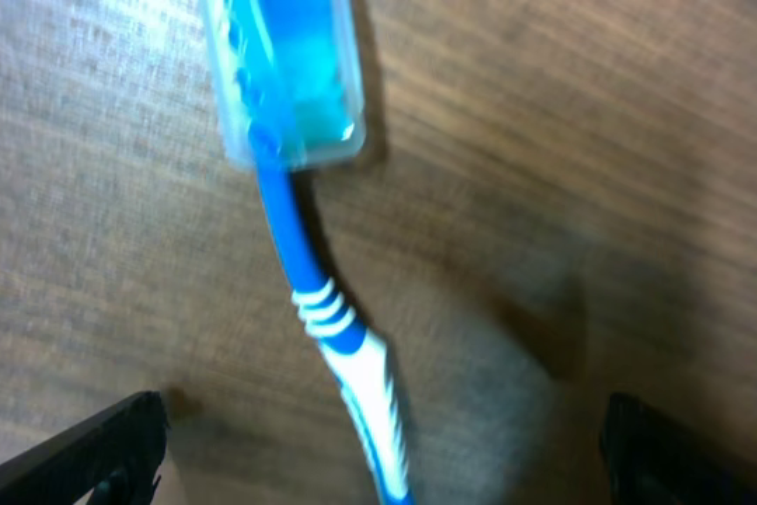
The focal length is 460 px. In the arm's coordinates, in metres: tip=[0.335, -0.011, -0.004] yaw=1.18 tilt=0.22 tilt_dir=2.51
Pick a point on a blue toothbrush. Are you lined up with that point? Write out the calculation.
Blue toothbrush: pixel (281, 41)
Going straight down, the gripper lands at: (381, 414)
Offset right in the picture ~ -0.018 m
Offset up in the picture ~ 0.072 m
Picture right, in the arm's axes = (cos(yaw), sin(yaw)) = (cos(1.18), sin(1.18)) = (0.381, 0.925)
Picture up, in the arm's axes = (-sin(yaw), cos(yaw)) = (-0.925, 0.381)
Move = offset right * picture right + offset up * picture up = -0.018 * (0.381, 0.925) + 0.072 * (-0.925, 0.381) = (-0.073, 0.011) m
Target = tip + move = (0.335, -0.011) + (-0.073, 0.011) = (0.262, 0.000) m
Distance to move = sqrt((-0.073)**2 + 0.011**2) = 0.074 m
Lined up (within 0.02 m)? 0.074 >= 0.02, so no
